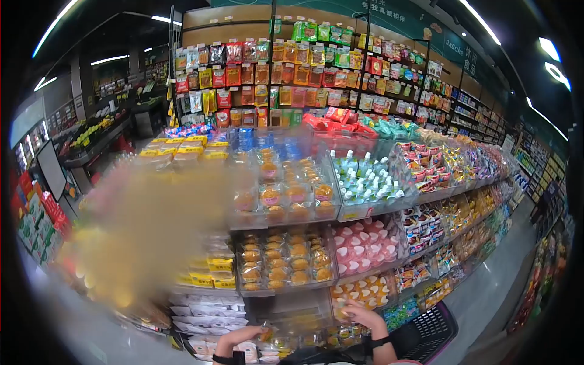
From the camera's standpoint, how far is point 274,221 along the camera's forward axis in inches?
18.77

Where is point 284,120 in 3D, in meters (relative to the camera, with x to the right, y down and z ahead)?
(-0.138, -0.681, 2.341)

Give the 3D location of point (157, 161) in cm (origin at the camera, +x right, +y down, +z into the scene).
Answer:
(-34.9, -3.0, 38.6)

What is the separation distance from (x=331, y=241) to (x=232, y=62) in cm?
197.1

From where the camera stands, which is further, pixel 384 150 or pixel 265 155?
pixel 384 150

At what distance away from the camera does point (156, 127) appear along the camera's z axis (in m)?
2.859

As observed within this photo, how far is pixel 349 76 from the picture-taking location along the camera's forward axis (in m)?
2.060

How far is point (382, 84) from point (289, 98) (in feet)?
4.292

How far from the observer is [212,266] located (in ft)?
1.472

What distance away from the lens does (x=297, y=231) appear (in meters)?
0.582

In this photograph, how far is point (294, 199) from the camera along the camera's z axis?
48.6 cm

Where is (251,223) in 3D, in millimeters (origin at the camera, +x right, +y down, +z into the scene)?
(-115, 132, 477)

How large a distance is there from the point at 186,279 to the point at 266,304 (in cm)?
42.1

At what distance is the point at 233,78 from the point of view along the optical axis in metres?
1.847

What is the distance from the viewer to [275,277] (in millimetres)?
488

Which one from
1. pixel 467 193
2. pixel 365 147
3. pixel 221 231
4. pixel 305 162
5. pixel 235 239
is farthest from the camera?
pixel 467 193

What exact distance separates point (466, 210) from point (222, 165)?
1267mm

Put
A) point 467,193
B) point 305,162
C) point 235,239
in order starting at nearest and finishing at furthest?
point 235,239 < point 305,162 < point 467,193

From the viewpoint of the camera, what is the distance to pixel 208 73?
1737mm

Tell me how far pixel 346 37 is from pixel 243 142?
1.990 metres

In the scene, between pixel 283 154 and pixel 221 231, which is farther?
pixel 283 154

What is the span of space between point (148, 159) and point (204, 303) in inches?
20.16

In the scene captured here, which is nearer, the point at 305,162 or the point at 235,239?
the point at 235,239
